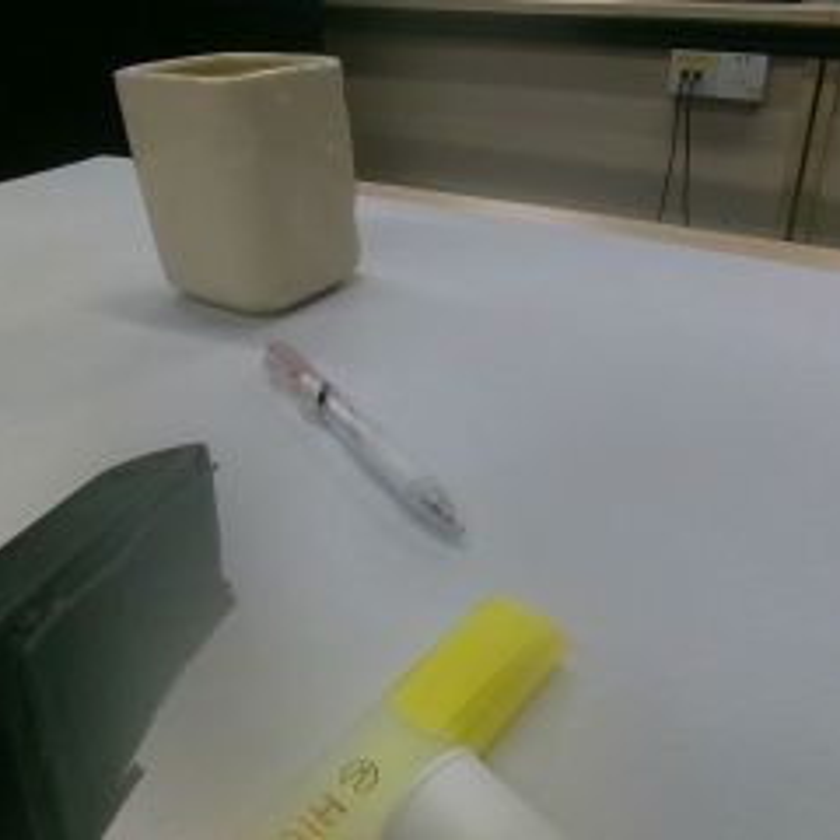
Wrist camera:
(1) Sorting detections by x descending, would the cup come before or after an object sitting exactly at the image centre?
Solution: After.
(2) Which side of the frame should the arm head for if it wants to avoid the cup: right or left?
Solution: Right.
